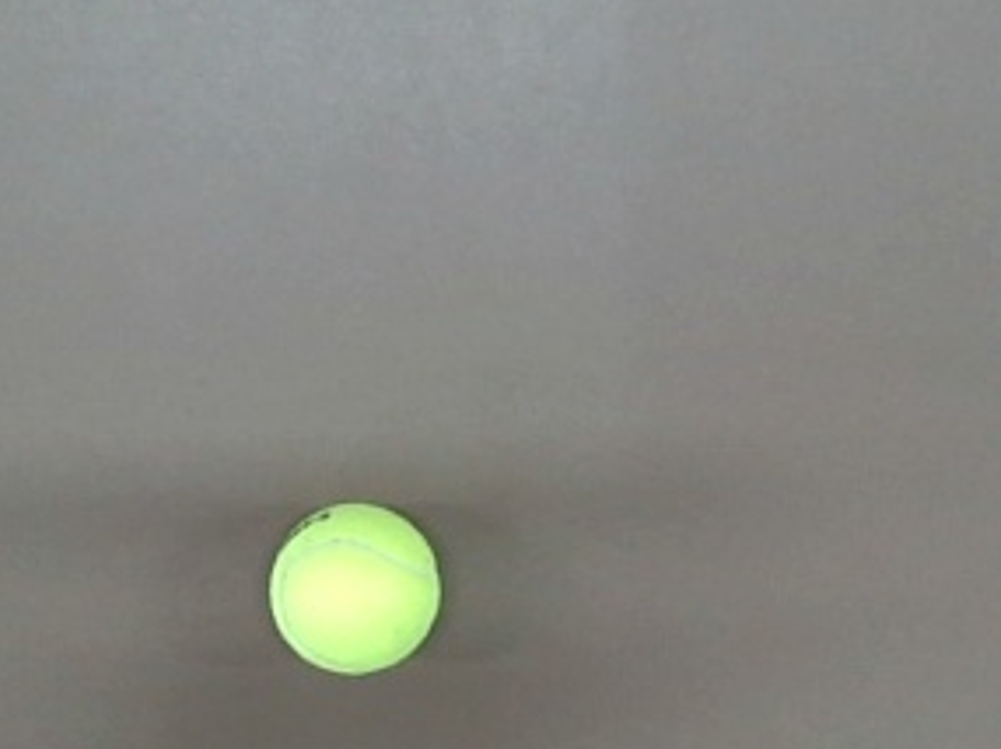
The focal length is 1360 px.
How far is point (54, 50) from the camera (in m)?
0.510
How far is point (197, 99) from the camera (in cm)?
51.6
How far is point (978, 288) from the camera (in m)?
0.545
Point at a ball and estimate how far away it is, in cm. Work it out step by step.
Location: (351, 593)
Edge pixels: (294, 527), (416, 648)
Apparent span = √((416 - 294)² + (648 - 527)²) = 172 px
Physical span ≈ 6.5 cm
Depth = focal length · physical span / apparent span = 1360 · 6.5 / 172 = 51.4 cm
